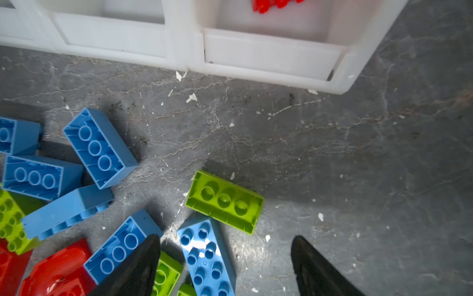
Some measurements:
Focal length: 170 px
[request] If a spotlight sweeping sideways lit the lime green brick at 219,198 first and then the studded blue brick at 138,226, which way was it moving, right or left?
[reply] left
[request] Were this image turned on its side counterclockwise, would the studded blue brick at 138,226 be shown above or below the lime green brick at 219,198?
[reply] below
